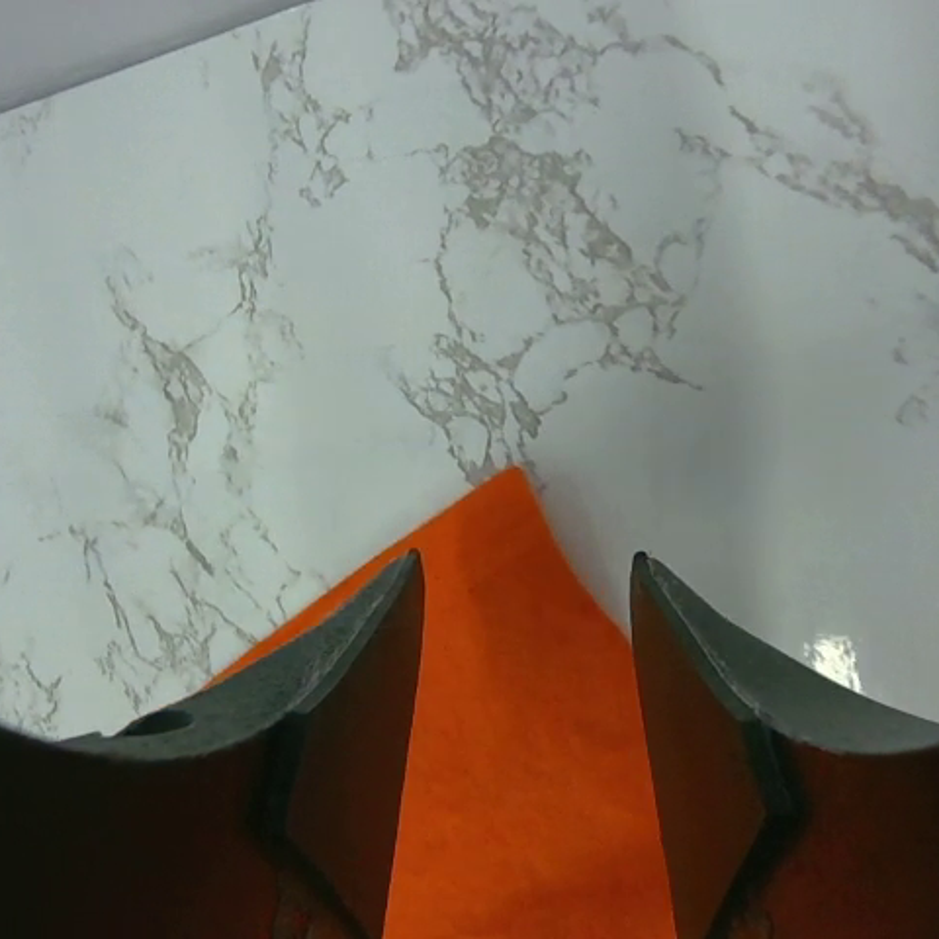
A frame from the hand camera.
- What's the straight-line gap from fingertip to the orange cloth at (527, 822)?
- Approx. 6.4 centimetres
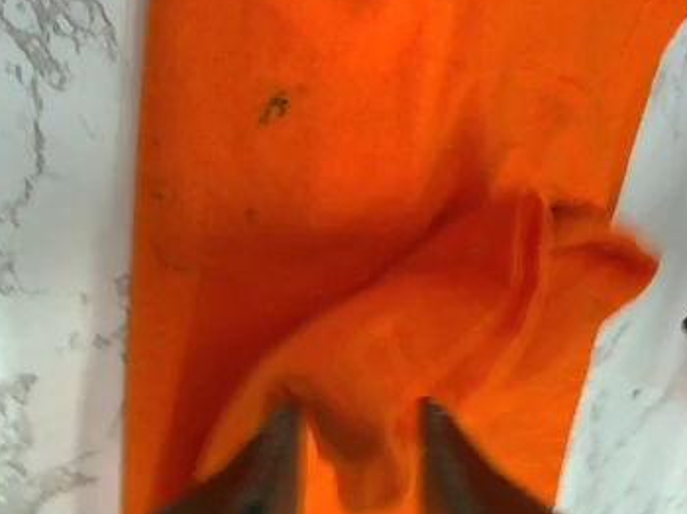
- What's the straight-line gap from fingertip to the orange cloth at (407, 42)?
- Approx. 10.2 centimetres
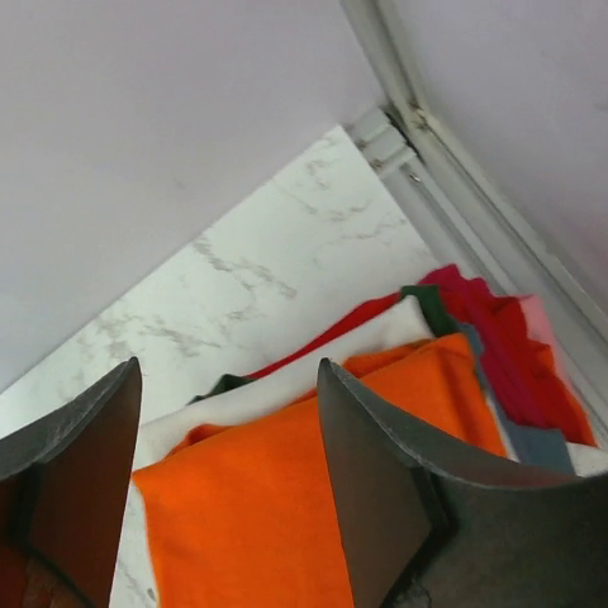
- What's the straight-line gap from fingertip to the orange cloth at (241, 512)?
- Approx. 16.5 centimetres
